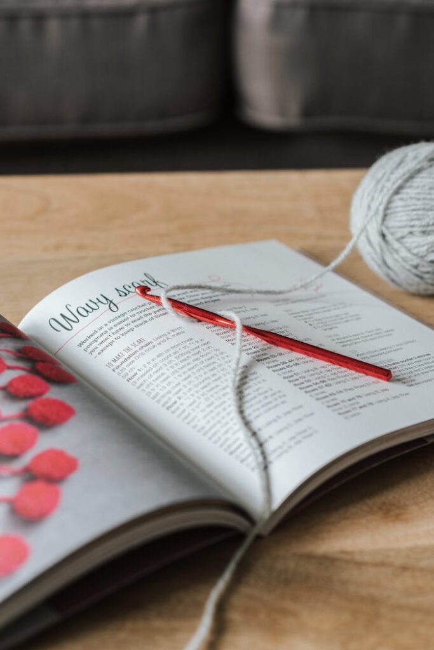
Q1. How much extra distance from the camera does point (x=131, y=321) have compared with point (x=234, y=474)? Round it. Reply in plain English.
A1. From the viewpoint, point (x=131, y=321) is farther than point (x=234, y=474) by approximately 4 inches.

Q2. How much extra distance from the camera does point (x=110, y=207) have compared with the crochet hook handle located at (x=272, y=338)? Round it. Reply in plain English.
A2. From the viewpoint, point (x=110, y=207) is farther than the crochet hook handle located at (x=272, y=338) by approximately 8 inches.

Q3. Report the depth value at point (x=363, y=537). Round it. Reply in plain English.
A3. The depth of point (x=363, y=537) is 20 inches.

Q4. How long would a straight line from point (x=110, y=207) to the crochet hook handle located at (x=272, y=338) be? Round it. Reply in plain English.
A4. The distance of point (x=110, y=207) from the crochet hook handle located at (x=272, y=338) is about 10 inches.

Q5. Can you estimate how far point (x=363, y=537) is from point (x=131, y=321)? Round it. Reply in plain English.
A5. Point (x=131, y=321) and point (x=363, y=537) are 7 inches apart.

